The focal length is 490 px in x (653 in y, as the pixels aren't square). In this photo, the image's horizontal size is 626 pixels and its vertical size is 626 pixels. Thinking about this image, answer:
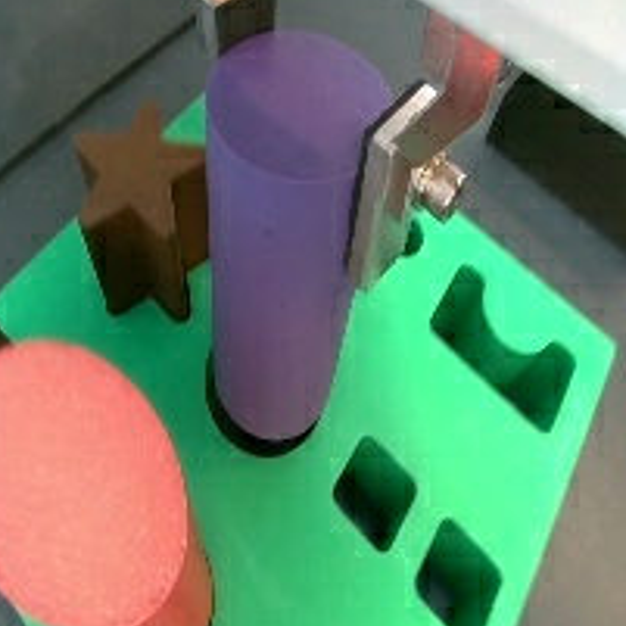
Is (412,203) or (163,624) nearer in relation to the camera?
(163,624)

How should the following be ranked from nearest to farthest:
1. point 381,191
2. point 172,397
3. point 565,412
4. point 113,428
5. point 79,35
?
point 113,428, point 381,191, point 172,397, point 565,412, point 79,35

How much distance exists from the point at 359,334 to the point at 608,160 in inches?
7.61

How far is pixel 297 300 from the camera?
0.467ft

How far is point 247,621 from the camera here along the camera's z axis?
0.581 feet

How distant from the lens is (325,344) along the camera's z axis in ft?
0.53

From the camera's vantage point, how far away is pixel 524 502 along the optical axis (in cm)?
20.8

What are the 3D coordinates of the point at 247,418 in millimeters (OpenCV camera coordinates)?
(-25, 30, 182)

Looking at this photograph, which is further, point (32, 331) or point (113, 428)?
point (32, 331)

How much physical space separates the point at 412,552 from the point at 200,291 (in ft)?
0.40

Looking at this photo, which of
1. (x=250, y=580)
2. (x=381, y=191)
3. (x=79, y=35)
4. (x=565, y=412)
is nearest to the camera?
(x=381, y=191)

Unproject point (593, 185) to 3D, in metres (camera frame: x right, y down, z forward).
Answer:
(0.177, -0.061, 0.321)

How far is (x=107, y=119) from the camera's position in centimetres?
31.7

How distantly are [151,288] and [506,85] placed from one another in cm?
30.4

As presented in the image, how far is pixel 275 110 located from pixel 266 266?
0.03 metres

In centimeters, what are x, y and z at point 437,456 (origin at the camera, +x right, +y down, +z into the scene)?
(5.2, 4.5, 21.0)

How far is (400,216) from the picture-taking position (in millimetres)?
124

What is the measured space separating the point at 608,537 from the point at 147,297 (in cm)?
24.4

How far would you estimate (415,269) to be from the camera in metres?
0.24

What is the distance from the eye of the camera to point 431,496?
20.4cm

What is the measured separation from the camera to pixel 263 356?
15.9 cm

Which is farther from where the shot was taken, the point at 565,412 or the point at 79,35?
the point at 79,35

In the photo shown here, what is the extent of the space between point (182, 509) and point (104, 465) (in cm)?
1.6
